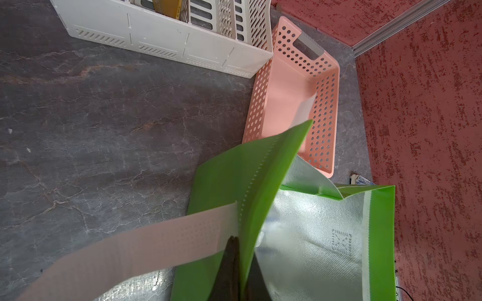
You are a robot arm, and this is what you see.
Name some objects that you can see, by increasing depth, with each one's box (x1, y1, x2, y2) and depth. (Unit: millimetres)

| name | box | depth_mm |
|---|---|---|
| white plastic basket | [51, 0, 273, 78] | 242 |
| pink plastic basket | [243, 17, 340, 178] | 472 |

